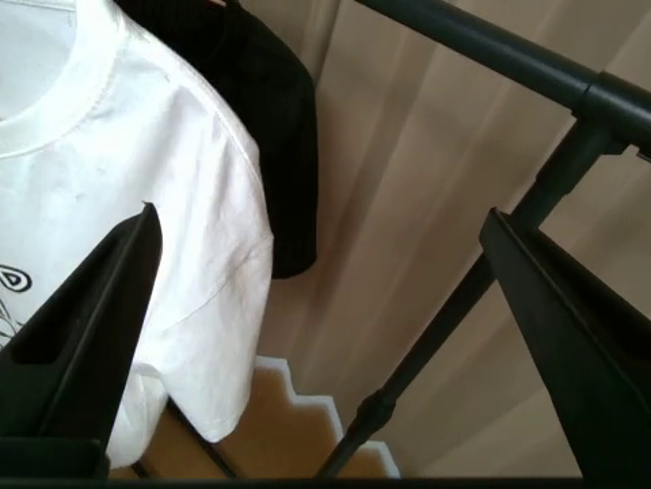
Q: Which of the point at (441,455) and the point at (265,118) is at the greater distance from the camera?
A: The point at (441,455).
Q: Find out if the point at (194,41) is farther than 51 in from the camera
A: No.
Q: What's the range from the camera to the point at (644,103)?
A: 9.3 in.
Q: Is the point at (452,23) more in the foreground than the point at (300,109)?
A: Yes.
Q: distance camera the point at (294,86)
A: 21.7 in.
Q: Measure the straight-line distance from the point at (265,118) to the point at (644,103).
A: 16.4 in.
